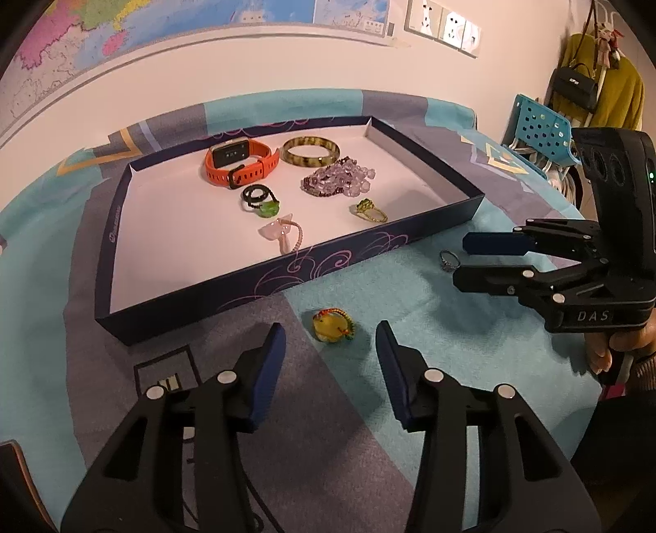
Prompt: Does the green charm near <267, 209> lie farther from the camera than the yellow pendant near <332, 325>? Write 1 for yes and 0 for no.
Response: 1

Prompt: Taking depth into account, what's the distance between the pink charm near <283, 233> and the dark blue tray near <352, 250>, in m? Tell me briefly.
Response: Straight-line distance, the pink charm near <283, 233> to the dark blue tray near <352, 250>: 0.054 m.

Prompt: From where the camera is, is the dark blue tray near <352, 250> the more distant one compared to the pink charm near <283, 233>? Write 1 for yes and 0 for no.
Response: 0

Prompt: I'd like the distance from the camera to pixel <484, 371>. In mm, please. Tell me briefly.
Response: The range from the camera to pixel <484, 371> is 123 mm.

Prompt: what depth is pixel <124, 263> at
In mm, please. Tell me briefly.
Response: The range from the camera to pixel <124, 263> is 140 mm.

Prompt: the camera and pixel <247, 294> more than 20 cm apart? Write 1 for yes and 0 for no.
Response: 0

